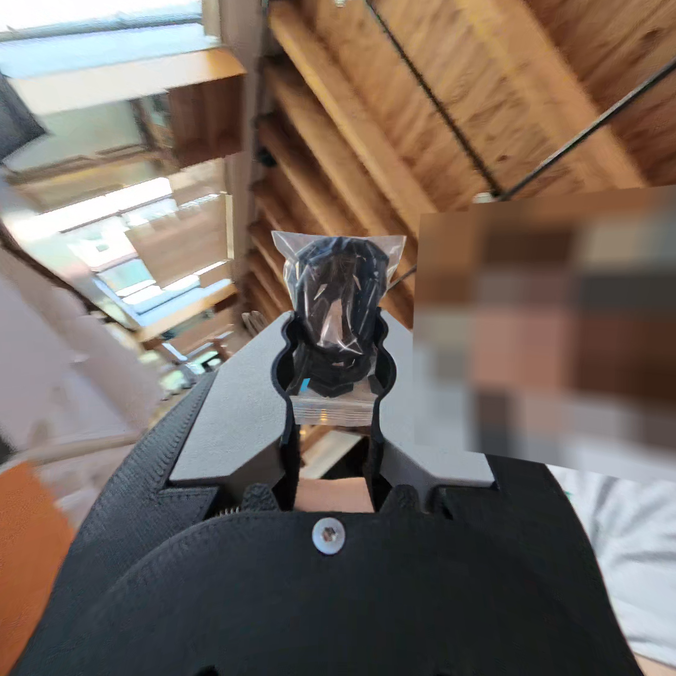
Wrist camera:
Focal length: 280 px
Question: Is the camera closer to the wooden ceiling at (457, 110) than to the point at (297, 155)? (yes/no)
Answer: Yes

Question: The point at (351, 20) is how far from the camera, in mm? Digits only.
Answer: 2461

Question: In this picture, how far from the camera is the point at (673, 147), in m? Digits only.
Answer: 1.62

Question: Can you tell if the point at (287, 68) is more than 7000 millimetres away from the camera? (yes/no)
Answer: No

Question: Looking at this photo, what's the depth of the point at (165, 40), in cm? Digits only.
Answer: 261

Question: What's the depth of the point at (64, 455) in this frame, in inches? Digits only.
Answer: 12

